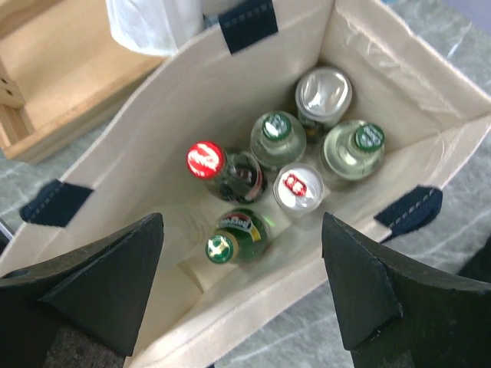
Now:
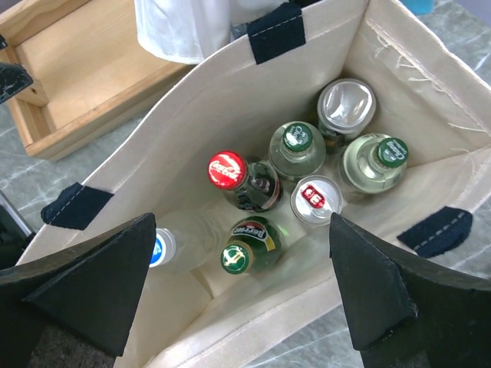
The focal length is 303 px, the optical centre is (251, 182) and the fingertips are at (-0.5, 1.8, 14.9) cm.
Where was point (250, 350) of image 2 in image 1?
[236, 335]
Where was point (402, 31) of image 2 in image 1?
[370, 17]
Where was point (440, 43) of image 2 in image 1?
[406, 27]
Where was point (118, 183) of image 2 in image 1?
[98, 179]
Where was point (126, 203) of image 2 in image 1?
[108, 199]
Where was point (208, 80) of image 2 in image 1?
[183, 73]
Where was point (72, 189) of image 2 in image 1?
[50, 186]
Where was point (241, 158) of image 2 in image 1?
[220, 148]
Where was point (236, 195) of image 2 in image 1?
[217, 185]
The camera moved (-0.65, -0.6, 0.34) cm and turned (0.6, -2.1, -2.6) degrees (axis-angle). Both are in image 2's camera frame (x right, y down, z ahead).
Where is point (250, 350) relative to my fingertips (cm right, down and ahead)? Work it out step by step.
Match in image 1: (236, 335)
Lens distortion: small
Corrected for the turn = (236, 335) rotated by (-0.6, 2.1, 2.6) degrees = (240, 338)
Disparity in y = 338 - 350 = -12 px
Pixels from centre = 338 - 182 = 156 px
Depth = (focal length × move down - pixels from centre × move ahead) / disparity = (303 × (-0.6) - 156 × 0.34) / (-12) = (-181.8 - 53.04) / (-12) = -234.84 / (-12) = 19.6 cm
Right of the camera = (x - centre x) × depth / focal length = (250 - 251) × 19.6 / 303 = -0.1 cm
Down from the camera = (y - centre y) × depth / focal length = (350 - 182) × 19.6 / 303 = 10.9 cm
From the fingertips = (right, down, depth) - fingertips = (-0.1, 10.9, 19.6) - (-0.5, 1.8, 14.9) = (0.4, 9.1, 4.7) cm
Between the fingers? no
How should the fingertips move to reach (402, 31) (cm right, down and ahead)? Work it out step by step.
Match in image 1: (370, 17)
Lens distortion: small
Corrected for the turn = (370, 17) rotated by (-0.6, 2.1, 2.6) degrees = (390, 24)
Disparity in x = 390 - 402 = -12 px
Pixels from centre = 390 - 251 = 139 px
Depth = (focal length × move right - pixels from centre × move ahead) / disparity = (303 × (-0.65) - 139 × 0.34) / (-12) = (-196.95 - 47.26) / (-12) = -244.21 / (-12) = 20.4 cm
Right of the camera ≈ 10.4 cm
Down from the camera ≈ -10.4 cm
From the fingertips = (right, down, depth) - fingertips = (10.4, -10.4, 20.4) - (-0.5, 1.8, 14.9) = (10.9, -12.2, 5.5) cm
Between the fingers? no
